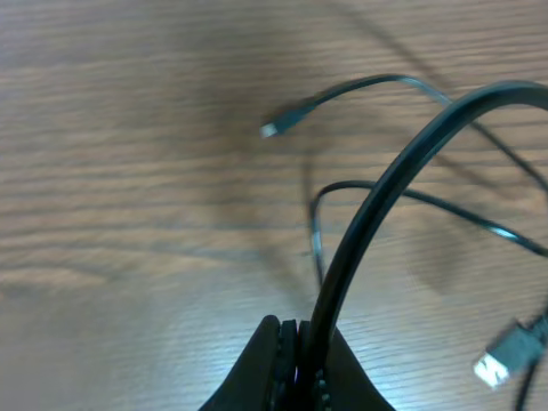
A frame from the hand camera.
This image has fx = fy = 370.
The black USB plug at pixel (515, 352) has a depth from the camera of 24.0 centimeters.
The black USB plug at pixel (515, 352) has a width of 2.5 centimeters.
